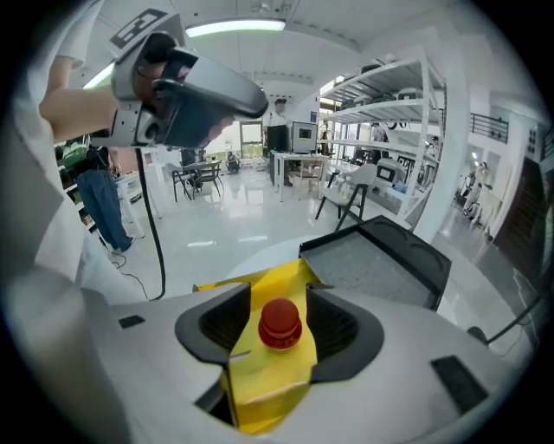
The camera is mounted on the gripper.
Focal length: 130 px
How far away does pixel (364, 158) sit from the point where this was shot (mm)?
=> 3896
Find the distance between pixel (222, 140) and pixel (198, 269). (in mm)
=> 5103
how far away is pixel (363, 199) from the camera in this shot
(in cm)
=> 110.1
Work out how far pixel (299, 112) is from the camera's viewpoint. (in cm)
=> 426.1
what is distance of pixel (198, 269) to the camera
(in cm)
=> 108.8
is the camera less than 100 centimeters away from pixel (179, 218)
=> No.
